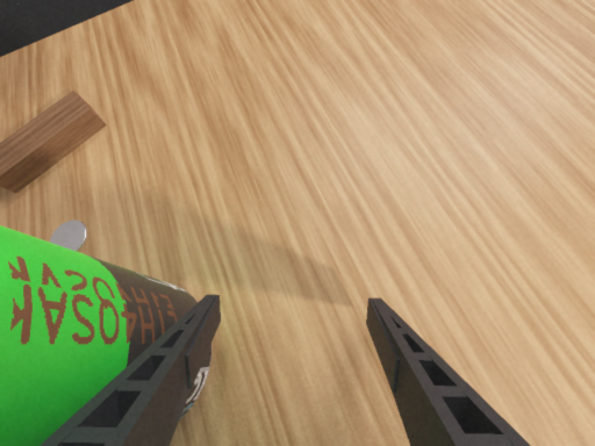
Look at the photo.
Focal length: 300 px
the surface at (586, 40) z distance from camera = 6.7 inches
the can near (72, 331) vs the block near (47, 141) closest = the can
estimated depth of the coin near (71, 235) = 6.7 inches
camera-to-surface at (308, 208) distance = 6.2 inches
